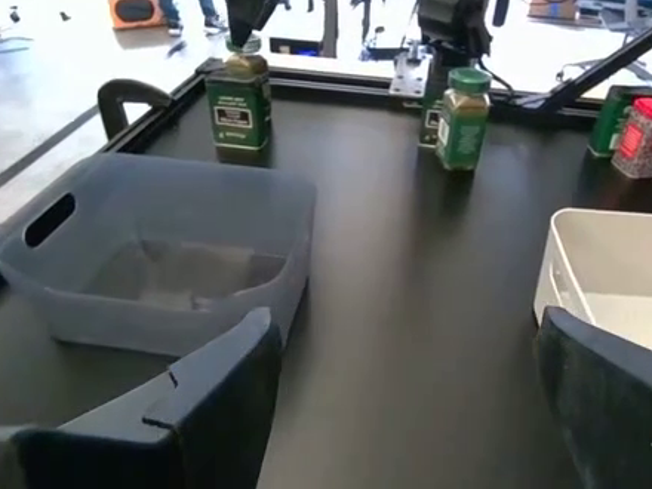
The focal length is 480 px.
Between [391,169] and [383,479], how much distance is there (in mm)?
363

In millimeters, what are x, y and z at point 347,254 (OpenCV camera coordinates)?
(20, 9, 440)

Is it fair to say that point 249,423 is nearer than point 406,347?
Yes

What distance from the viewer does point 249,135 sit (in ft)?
1.93

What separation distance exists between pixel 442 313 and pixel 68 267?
0.958 ft

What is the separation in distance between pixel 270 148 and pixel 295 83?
193 millimetres

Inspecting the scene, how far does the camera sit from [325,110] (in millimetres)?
684

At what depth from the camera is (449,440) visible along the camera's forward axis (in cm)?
29.6

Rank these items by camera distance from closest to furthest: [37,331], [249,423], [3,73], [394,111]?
[249,423], [37,331], [394,111], [3,73]

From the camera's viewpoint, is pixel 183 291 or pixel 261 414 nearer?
pixel 261 414

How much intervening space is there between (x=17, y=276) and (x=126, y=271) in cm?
11.0

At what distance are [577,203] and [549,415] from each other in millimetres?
284

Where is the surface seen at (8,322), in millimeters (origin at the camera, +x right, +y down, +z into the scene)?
(-239, 59, 377)

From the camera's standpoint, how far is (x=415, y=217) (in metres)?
0.48

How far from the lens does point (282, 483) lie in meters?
0.28

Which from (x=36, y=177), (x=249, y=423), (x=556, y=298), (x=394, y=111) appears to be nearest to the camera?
(x=249, y=423)

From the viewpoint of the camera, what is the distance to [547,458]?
0.28m

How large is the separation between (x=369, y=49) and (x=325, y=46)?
98.5 centimetres

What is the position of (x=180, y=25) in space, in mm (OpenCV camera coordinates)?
(-1086, -1638, 3690)

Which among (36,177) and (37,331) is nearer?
(37,331)

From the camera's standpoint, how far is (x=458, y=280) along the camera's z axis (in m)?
0.41

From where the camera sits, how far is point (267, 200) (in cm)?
40.2

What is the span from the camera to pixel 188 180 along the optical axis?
16.05 inches
